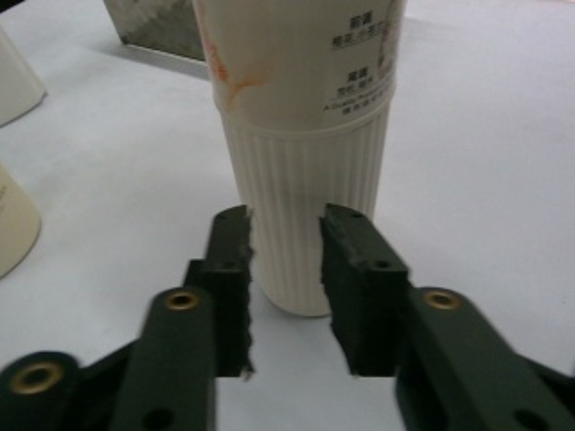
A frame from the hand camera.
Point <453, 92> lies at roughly 30cm from the camera.
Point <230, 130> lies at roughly 12cm from the camera.
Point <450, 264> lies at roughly 21cm from the camera.
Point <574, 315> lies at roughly 19cm from the camera.
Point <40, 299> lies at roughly 21cm from the camera.
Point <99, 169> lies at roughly 28cm from the camera.
